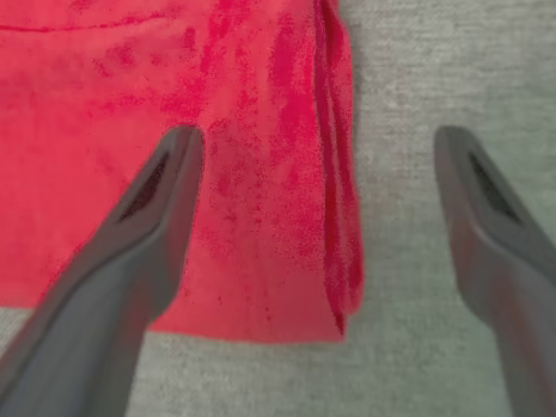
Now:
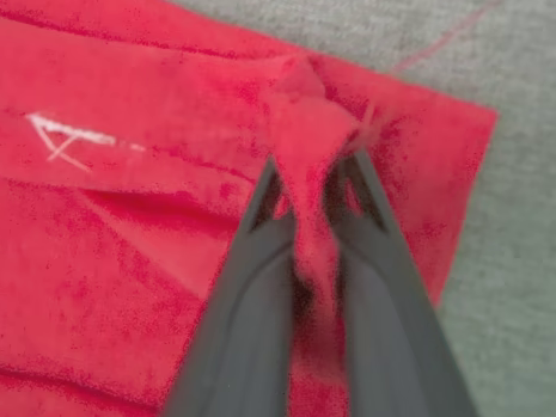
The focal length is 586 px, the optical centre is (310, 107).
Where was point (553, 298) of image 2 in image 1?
[500, 58]
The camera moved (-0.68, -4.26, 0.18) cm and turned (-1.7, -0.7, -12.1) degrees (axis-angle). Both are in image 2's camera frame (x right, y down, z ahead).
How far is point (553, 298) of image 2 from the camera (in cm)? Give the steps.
Match in image 1: (500, 58)
Lens distortion: small
Corrected for the turn = (500, 58) rotated by (1.7, 0.7, 12.1) degrees = (516, 82)
Parallax in y = 82 - 298 = -216 px
Pixels from centre = 82 - 107 = -25 px
Depth = (focal length * move down - pixels from centre * move ahead) / parallax = (586 * (-4.26) - (-25) * 0.18) / (-216) = (-2496.36 - (-4.5)) / (-216) = -2491.86 / (-216) = 11.5 cm
